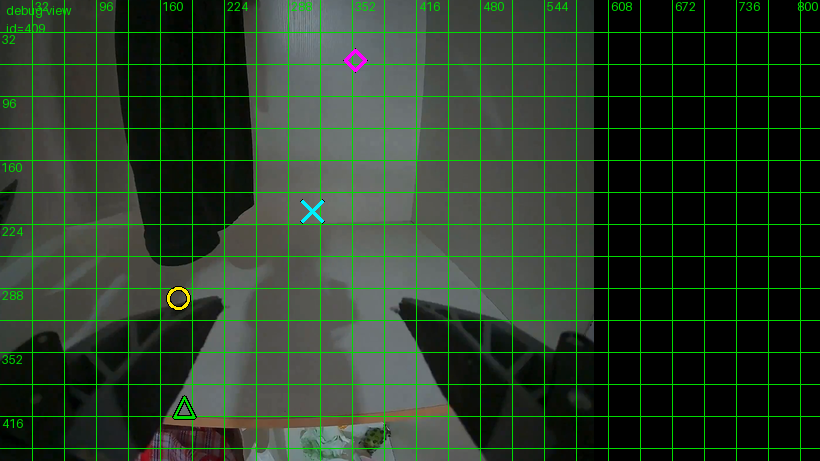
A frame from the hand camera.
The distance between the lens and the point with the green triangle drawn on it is 286 mm.
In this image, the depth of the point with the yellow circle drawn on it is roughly 470 mm.
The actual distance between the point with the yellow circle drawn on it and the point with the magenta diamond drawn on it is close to 603 mm.
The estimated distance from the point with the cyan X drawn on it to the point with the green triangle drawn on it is 531 mm.
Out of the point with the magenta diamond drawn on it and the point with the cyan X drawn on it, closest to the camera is the point with the magenta diamond drawn on it.
